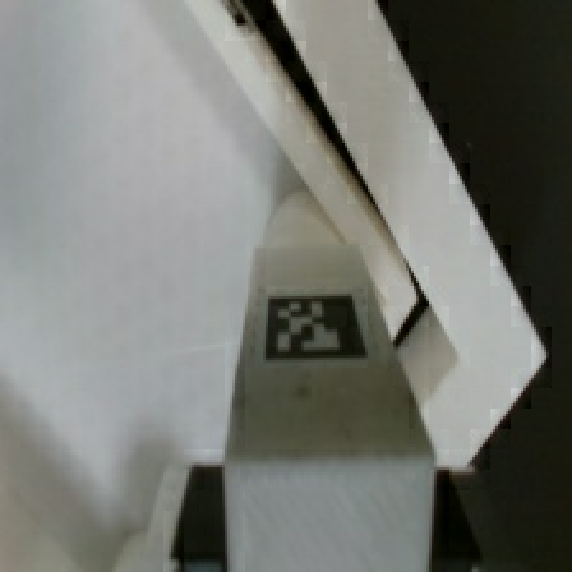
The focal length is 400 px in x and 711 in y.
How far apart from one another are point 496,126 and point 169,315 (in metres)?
0.130

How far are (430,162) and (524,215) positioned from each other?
5.5cm

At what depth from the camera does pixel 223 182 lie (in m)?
0.152

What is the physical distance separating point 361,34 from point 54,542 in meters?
0.188

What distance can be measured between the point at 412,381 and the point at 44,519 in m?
0.171

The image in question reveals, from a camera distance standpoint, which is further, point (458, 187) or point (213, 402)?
point (213, 402)

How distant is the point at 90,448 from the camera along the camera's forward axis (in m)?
0.180

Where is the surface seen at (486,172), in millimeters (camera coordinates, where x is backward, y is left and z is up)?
(-146, -71, 22)

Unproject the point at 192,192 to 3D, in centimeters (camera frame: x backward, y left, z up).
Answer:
(-15.4, 3.7, 1.9)

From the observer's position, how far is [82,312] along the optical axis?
0.167 meters

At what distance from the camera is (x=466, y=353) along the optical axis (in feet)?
0.425

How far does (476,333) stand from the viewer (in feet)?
0.420

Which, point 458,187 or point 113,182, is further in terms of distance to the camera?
point 113,182

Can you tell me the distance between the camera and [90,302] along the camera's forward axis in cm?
16.6

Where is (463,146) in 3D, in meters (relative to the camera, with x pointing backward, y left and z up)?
(-0.145, -0.062, 0.027)

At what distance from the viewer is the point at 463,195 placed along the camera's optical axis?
4.70 inches

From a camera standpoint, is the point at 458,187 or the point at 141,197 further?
the point at 141,197

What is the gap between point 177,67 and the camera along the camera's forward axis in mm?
145

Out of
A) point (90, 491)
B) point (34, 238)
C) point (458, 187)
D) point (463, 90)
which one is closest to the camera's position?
point (458, 187)

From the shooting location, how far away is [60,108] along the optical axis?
15.1cm

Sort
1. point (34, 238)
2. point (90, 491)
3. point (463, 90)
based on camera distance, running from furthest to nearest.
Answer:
point (90, 491) > point (34, 238) > point (463, 90)

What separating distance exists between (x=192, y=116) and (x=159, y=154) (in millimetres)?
16

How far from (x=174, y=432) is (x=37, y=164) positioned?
8.1 centimetres
